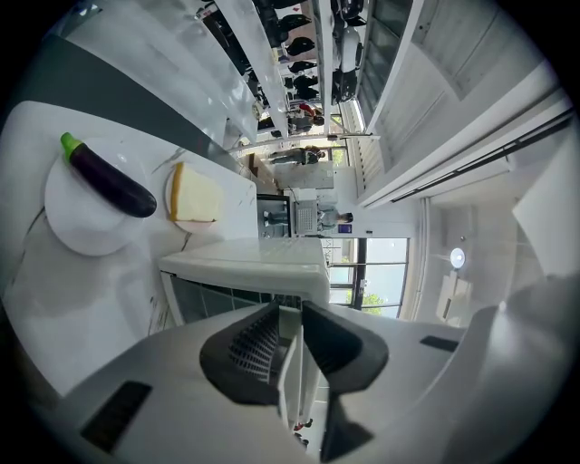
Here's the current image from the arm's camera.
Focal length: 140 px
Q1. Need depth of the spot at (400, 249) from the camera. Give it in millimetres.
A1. roughly 4184 millimetres

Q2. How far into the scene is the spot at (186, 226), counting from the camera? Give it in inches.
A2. roughly 9.2 inches

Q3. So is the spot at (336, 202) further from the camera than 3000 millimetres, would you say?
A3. yes

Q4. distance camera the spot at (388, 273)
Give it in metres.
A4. roughly 4.303 metres

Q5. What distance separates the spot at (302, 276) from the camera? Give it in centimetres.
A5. roughly 12.4 centimetres

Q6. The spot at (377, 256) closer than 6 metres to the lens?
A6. yes

